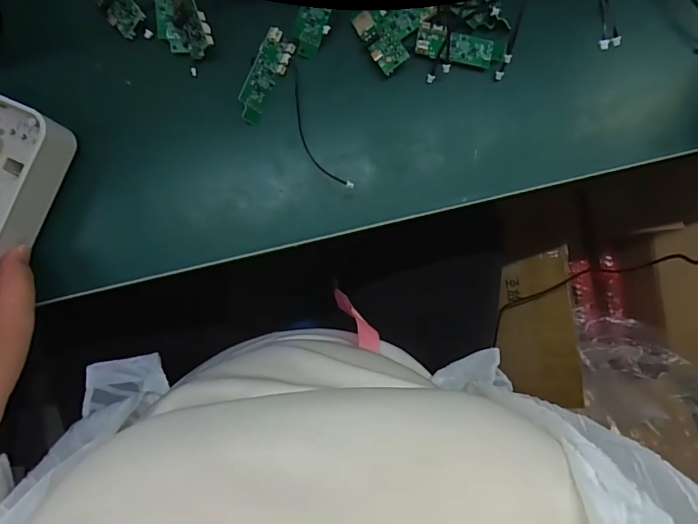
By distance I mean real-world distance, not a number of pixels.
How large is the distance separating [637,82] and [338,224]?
0.915 feet

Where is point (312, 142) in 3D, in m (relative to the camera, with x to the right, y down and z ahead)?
(-0.029, -0.095, 0.349)

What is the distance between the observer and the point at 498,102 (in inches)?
13.99

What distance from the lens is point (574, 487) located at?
210 millimetres

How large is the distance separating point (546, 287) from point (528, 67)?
373mm

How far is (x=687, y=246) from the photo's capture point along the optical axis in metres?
0.719

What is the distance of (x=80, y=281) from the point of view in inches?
14.47

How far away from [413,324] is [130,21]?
0.408 metres

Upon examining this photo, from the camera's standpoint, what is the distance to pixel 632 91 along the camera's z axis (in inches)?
14.57

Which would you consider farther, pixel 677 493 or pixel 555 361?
pixel 555 361

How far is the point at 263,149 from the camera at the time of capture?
35.0 centimetres

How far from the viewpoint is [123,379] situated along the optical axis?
19.45 inches

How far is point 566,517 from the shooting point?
196 millimetres

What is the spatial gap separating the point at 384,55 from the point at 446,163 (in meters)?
0.096

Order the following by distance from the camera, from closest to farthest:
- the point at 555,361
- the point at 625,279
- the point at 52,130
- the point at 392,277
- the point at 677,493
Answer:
the point at 677,493 < the point at 52,130 < the point at 392,277 < the point at 555,361 < the point at 625,279

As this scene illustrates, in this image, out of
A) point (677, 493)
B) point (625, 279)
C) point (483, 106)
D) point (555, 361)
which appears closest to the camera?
point (677, 493)

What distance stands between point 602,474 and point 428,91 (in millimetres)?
284

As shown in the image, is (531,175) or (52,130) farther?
(531,175)

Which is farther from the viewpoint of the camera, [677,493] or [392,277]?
[392,277]

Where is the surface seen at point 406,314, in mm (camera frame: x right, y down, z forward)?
(71, 65, 538)

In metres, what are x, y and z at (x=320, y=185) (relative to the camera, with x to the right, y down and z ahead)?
(-0.023, -0.061, 0.348)

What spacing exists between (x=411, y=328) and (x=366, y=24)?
334 millimetres

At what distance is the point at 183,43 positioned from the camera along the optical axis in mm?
338
